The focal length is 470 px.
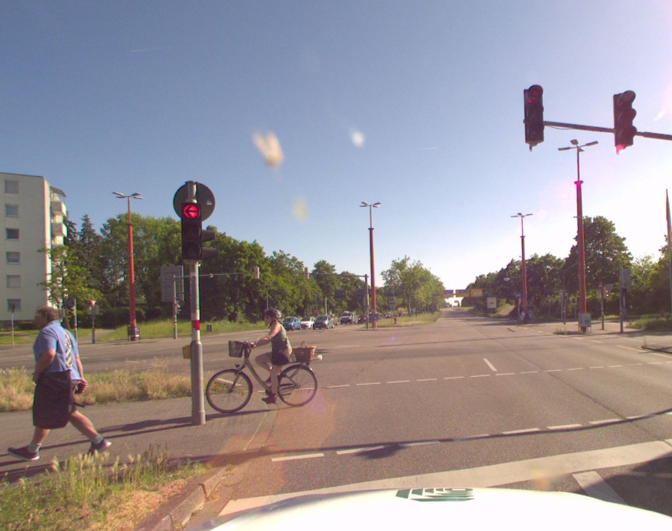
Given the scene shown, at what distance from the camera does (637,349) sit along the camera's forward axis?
1530 centimetres

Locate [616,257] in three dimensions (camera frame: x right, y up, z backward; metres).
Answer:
(38.02, 1.27, -57.76)

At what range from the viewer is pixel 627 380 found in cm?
899

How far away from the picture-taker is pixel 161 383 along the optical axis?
1032 cm

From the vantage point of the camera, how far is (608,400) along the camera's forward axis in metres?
7.05

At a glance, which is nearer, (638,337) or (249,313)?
(638,337)

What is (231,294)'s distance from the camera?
2911 inches

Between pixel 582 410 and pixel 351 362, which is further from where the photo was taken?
pixel 351 362

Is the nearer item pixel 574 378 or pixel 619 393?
pixel 619 393

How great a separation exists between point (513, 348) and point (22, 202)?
6513cm

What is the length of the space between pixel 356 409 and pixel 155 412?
130 inches

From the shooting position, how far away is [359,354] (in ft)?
58.0

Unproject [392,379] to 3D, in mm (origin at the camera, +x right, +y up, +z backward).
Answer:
(1389, -2645, -10725)

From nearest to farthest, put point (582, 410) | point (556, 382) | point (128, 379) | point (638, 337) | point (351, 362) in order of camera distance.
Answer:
point (582, 410)
point (556, 382)
point (128, 379)
point (351, 362)
point (638, 337)

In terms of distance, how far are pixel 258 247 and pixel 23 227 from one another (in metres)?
26.4

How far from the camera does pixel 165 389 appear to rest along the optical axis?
10.3 metres

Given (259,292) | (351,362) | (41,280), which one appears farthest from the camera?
(259,292)

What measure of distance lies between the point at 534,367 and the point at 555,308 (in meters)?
65.9

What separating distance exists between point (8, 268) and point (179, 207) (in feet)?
218

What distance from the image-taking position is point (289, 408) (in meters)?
8.08

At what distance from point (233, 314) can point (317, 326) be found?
952 inches

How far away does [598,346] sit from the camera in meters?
16.9

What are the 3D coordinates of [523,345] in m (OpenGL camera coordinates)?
(8.11, -3.36, -18.78)
